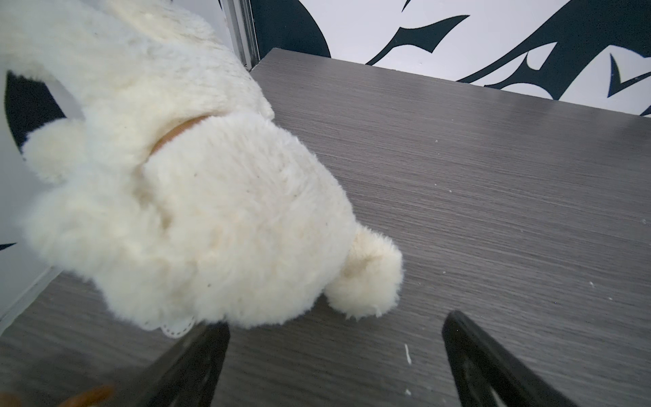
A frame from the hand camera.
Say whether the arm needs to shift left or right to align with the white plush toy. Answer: left
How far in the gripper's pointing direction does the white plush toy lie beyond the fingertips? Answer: 0.9 centimetres
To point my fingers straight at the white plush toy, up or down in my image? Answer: up
